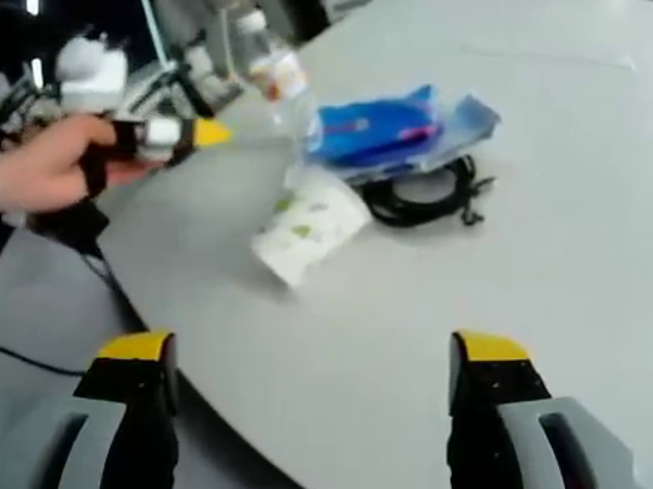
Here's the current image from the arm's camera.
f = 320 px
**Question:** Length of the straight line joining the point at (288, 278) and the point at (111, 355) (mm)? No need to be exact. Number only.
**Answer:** 156

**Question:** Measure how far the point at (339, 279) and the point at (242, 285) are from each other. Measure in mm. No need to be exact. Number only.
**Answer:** 91

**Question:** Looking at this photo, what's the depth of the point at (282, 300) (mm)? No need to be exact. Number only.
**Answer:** 253

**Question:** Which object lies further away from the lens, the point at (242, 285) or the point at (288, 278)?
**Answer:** point at (242, 285)

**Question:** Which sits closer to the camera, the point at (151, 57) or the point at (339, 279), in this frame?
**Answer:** point at (339, 279)

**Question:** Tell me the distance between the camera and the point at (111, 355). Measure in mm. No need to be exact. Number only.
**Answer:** 77

